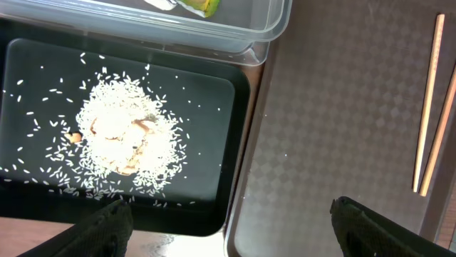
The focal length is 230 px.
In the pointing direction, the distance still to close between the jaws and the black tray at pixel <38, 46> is 19 centimeters.
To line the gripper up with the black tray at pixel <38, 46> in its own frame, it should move 20 centimeters left and 4 centimeters up.
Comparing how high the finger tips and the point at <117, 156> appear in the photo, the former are lower.
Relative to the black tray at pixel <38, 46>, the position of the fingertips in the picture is lower.
